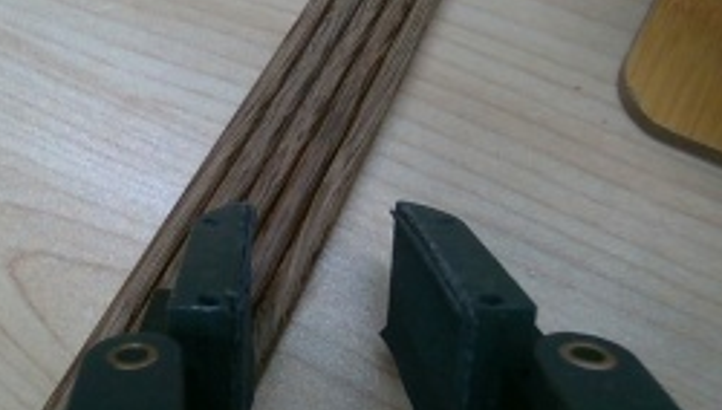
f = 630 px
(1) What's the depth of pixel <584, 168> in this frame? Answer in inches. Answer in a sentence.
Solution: Pixel <584, 168> sits 5.2 inches from the camera.
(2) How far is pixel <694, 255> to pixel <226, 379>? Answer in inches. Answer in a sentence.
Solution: Pixel <226, 379> lies at a distance from pixel <694, 255> of about 3.8 inches.
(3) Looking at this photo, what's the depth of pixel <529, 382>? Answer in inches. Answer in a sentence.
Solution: The camera sees pixel <529, 382> at a depth of 2.8 inches.
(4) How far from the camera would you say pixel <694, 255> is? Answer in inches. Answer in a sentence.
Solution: The depth of pixel <694, 255> is 5.0 inches.
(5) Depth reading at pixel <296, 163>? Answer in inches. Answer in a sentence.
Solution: Along the camera's viewing axis, pixel <296, 163> is 5.0 inches out.
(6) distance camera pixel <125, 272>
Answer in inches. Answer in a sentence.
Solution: Seen from the camera, pixel <125, 272> lies at a depth of 4.7 inches.
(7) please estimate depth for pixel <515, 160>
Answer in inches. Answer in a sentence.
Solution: The camera is separated from pixel <515, 160> by 5.2 inches.
